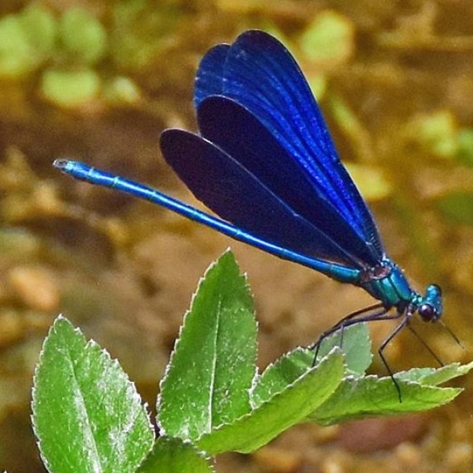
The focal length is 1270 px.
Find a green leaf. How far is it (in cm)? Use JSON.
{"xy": [212, 356], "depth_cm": 14.0}
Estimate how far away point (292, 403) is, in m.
0.122
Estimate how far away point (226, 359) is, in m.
0.140
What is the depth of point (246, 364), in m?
0.139
